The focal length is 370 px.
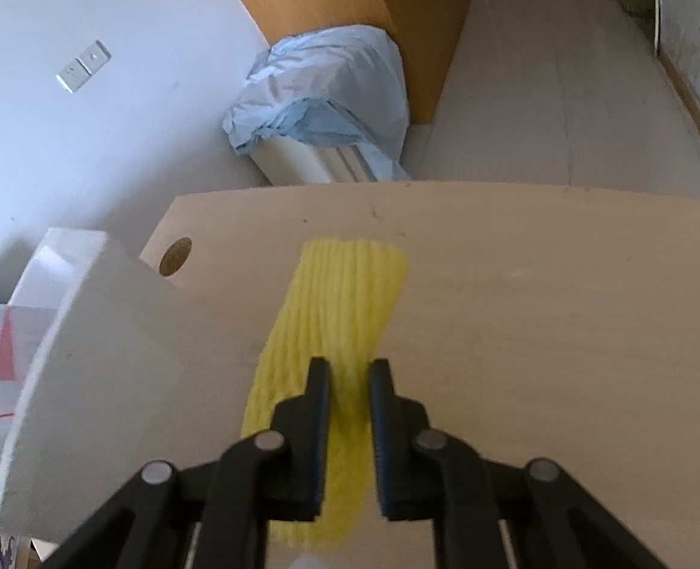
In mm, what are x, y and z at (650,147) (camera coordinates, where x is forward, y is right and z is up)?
(967, 1123, 500)

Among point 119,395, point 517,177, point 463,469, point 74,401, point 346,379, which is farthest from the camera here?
point 517,177

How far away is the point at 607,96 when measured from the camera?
115.8 centimetres

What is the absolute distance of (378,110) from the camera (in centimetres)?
113.0

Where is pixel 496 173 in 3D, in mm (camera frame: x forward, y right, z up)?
(1202, 521, 390)

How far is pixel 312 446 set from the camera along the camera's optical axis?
0.08 meters

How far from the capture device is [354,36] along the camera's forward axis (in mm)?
1077

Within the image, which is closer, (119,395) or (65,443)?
(65,443)

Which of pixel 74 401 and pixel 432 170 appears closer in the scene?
pixel 74 401

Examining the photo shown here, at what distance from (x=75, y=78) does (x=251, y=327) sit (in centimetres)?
103.0

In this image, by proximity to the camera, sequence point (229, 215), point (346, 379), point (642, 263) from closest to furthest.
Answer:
point (346, 379), point (642, 263), point (229, 215)

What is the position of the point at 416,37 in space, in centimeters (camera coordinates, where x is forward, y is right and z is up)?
(126.6, 27.7, 101.4)

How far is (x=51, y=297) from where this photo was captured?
0.743 feet

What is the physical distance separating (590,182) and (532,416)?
3.890 ft

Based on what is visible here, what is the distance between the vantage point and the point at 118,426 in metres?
0.16

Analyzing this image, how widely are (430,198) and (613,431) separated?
211 millimetres

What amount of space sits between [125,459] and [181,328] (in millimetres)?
85

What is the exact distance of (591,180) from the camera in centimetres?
102.8

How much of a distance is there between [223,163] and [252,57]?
1.583 feet

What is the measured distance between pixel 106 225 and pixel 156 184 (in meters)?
0.22

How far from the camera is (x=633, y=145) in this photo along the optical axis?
3.296 ft

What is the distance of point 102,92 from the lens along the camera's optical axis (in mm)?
804

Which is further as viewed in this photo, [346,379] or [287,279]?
[287,279]
